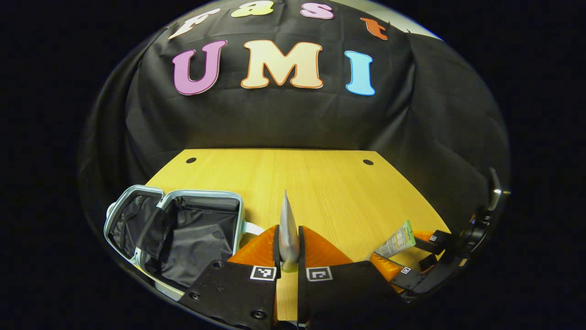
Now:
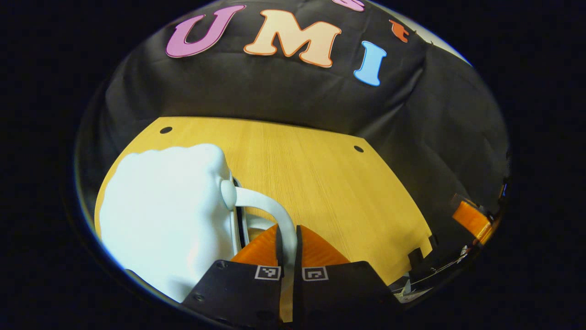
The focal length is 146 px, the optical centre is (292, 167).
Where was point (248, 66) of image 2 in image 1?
[249, 99]
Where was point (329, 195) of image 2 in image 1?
[330, 209]
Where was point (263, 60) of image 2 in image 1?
[261, 91]
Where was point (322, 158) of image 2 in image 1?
[328, 175]
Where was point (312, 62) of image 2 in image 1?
[304, 86]
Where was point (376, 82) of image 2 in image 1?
[371, 91]
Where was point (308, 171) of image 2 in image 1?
[311, 188]
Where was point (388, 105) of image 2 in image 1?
[391, 111]
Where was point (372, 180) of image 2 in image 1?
[382, 191]
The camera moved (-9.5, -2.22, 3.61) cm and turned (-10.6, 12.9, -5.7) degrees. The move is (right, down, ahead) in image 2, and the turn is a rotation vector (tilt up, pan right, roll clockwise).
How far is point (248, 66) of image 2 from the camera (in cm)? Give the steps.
Match in image 1: (249, 99)
Lens distortion: too large to triangulate
Depth ≈ 38.3 cm
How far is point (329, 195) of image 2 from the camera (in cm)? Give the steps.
Match in image 1: (330, 209)
Lens distortion: too large to triangulate
Depth ≈ 37.9 cm
